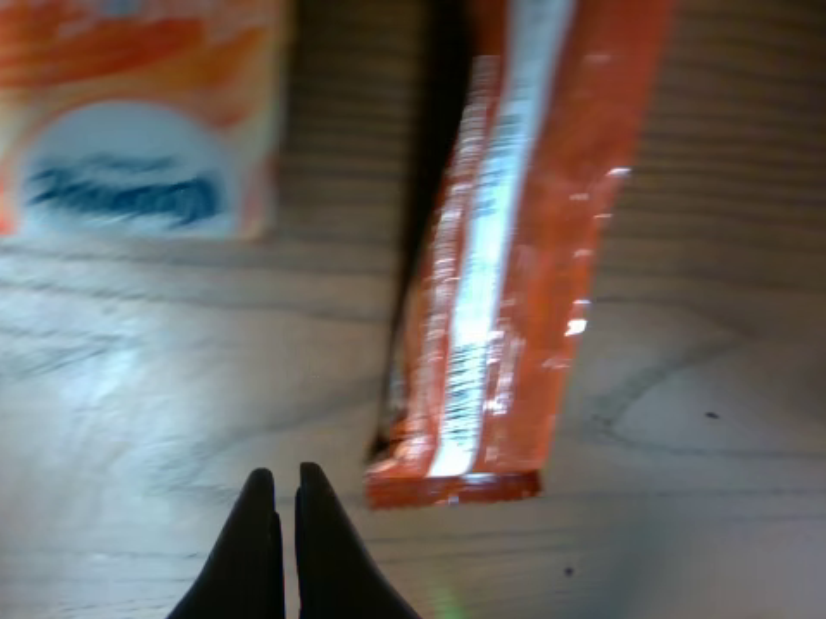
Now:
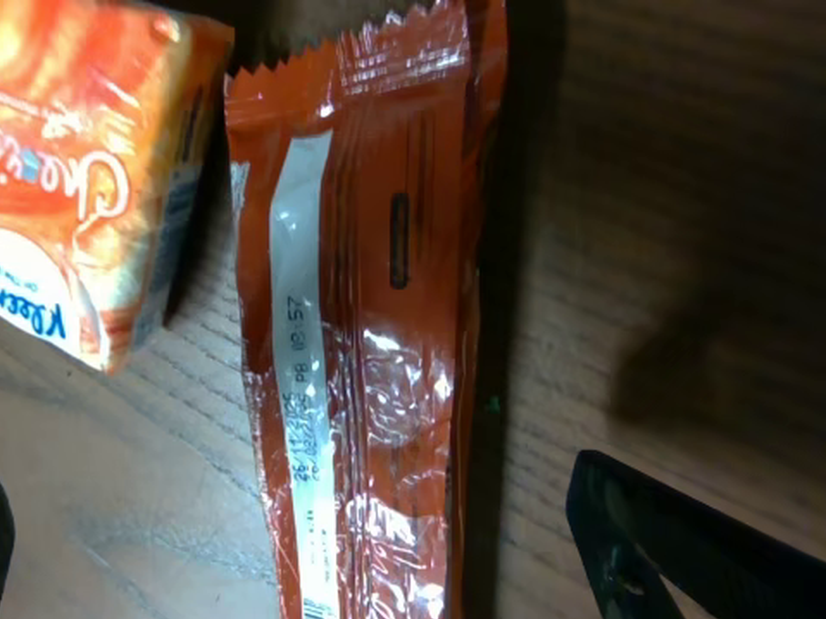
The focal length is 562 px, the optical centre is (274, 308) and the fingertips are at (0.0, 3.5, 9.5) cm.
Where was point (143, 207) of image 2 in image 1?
[280, 6]
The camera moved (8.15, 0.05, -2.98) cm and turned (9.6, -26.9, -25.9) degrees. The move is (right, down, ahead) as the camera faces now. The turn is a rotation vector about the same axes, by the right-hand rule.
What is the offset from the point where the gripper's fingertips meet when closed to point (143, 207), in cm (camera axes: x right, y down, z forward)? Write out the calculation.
Same point in image 1: (280, 6)
Lens distortion: small
With the camera's turn undone = (280, 6) rotated by (-9.6, 26.9, 25.9) degrees = (680, 174)
Shift in x = 680 - 143 = 537 px
Pixels from centre = 680 - 274 = 406 px
Depth = (focal length × move right - pixels from centre × move ahead) / shift = (562 × 8.15 - 406 × (-2.98)) / 537 = (4580.3 - (-1209.88)) / 537 = 5790.18 / 537 = 10.8 cm
Right of the camera = (x - centre x) × depth / focal length = (143 - 274) × 10.8 / 562 = -2.5 cm
Down from the camera = (y - centre y) × depth / focal length = (207 - 308) × 10.8 / 562 = -1.9 cm
From the fingertips = (right, down, depth) - fingertips = (-2.5, -1.9, 10.8) - (0.0, 3.5, 9.5) = (-2.5, -5.4, 1.3) cm
Would closing now pinch that exact spot? no
